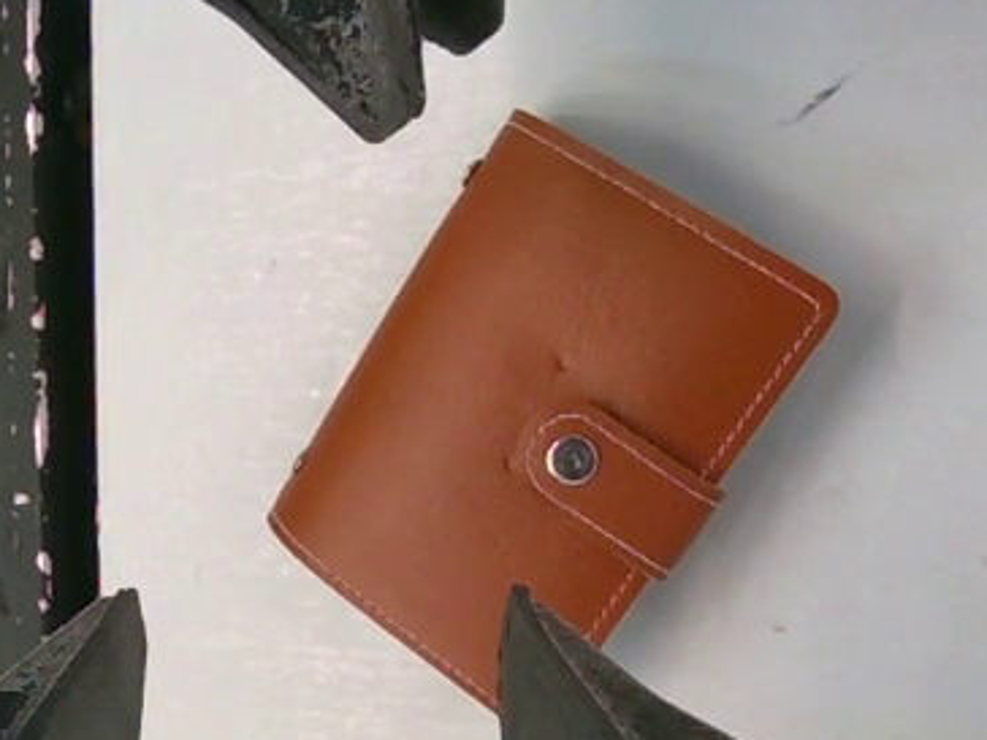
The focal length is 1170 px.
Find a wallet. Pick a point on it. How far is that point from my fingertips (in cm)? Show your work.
Where the fingertips would meet: at (317, 624), depth ≈ 14.9 cm
Wallet: at (595, 340), depth ≈ 22.7 cm
Forward = object depth - fingertip depth = 22.7 - 14.9 = 7.8 cm
Right of the fingertips ≈ 5.3 cm
Down from the fingertips ≈ -4.6 cm
Straight-line distance = √(forward² + right² + down²) = √(7.8² + 5.3² + (-4.6)²) = 10.5 cm
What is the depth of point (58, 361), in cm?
30.2
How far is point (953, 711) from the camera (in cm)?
22.9
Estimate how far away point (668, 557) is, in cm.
22.4
